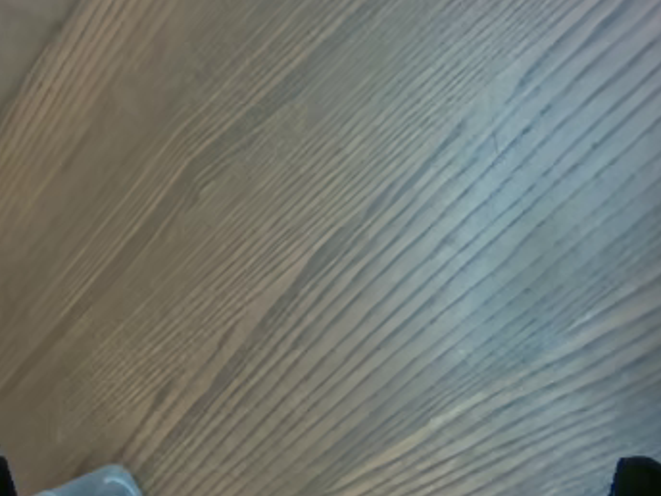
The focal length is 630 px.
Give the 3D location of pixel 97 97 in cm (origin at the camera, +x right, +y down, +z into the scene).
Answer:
(-16.7, -10.8, 44.0)

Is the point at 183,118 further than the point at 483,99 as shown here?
Yes

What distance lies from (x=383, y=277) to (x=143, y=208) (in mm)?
180

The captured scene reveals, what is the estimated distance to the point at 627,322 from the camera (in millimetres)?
314

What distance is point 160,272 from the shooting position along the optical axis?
427mm

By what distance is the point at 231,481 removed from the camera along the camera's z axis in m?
0.414

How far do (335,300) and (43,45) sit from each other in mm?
293

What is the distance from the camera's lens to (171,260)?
42.3cm

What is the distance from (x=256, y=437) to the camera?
404 millimetres

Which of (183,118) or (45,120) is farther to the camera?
(45,120)

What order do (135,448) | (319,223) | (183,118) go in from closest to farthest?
(319,223), (183,118), (135,448)

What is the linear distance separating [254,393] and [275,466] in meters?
0.049

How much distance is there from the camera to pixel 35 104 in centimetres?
46.4

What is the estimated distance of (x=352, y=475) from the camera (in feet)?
1.243

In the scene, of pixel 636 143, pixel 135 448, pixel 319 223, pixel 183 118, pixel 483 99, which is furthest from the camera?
pixel 135 448

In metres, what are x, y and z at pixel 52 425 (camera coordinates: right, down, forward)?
(-0.220, 0.141, 0.479)

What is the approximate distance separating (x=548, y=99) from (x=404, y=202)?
0.300 feet

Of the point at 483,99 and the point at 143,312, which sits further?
the point at 143,312

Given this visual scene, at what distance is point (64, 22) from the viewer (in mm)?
448

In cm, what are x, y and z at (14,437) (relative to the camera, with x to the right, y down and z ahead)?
(-26.1, 15.6, 49.7)

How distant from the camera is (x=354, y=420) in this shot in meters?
0.376

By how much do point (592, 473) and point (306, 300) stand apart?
7.18 inches

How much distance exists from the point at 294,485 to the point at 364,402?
77mm
